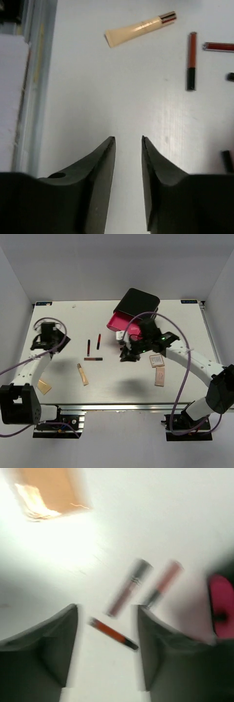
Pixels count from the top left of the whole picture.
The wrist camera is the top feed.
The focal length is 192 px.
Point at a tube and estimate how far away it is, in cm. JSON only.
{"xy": [141, 27], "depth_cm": 33.6}
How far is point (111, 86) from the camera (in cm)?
33.1
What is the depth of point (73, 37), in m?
0.339
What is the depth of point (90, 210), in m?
0.070
